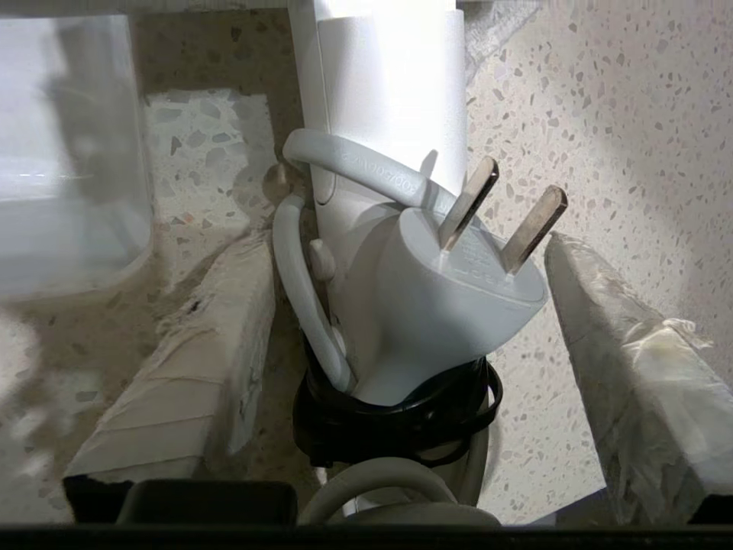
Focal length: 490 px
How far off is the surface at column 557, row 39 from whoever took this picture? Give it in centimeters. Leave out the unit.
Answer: 14.9
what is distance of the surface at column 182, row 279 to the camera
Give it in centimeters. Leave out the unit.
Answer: 12.6
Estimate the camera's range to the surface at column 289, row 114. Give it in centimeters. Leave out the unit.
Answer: 12.8
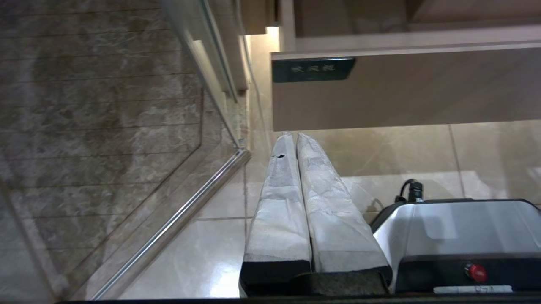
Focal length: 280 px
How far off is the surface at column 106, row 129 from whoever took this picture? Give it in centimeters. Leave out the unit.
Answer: 70.4
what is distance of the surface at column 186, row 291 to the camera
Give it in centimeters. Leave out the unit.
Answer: 62.2
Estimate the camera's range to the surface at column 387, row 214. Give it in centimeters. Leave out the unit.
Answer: 44.9
